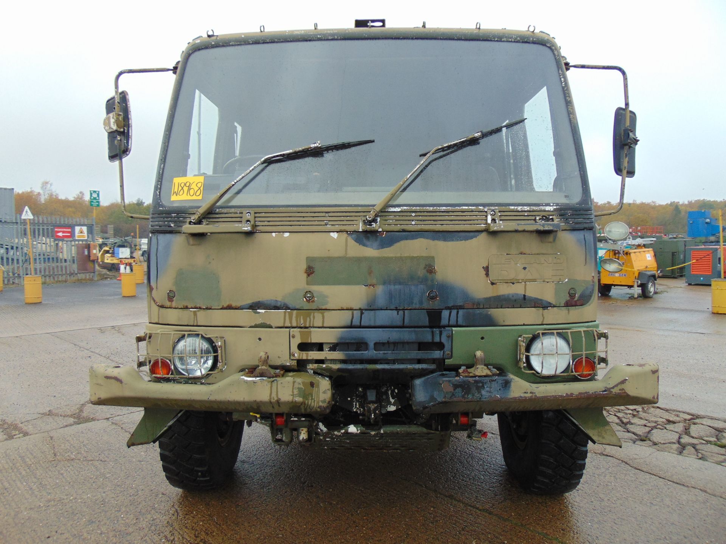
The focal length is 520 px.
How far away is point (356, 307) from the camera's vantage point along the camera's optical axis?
261 centimetres

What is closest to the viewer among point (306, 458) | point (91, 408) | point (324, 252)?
point (324, 252)

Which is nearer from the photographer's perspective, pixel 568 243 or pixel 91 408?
pixel 568 243

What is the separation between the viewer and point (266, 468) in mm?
3625

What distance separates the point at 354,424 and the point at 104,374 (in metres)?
1.27

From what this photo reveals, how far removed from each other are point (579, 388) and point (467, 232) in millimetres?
916

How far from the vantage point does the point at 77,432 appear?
4379mm

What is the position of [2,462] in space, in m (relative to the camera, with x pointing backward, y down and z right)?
(-3.78, 1.38, -2.62)

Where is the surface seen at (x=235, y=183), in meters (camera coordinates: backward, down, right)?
(-2.76, -0.47, -0.68)

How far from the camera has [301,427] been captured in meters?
2.70

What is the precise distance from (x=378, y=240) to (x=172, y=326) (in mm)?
1148

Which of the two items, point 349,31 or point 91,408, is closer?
point 349,31

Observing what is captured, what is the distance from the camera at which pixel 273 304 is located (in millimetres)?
2645

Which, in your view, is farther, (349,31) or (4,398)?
(4,398)

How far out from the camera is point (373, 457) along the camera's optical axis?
12.6ft

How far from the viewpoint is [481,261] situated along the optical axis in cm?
264

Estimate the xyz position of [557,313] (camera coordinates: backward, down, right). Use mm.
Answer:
(-2654, 213, 990)

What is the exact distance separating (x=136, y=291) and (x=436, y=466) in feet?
50.4

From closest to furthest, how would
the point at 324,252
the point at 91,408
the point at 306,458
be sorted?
the point at 324,252
the point at 306,458
the point at 91,408

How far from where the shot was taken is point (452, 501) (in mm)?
3117

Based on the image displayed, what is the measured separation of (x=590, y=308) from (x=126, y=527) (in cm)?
276

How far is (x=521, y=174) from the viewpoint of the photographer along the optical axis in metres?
2.81

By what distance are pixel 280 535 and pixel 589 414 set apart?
1751 millimetres
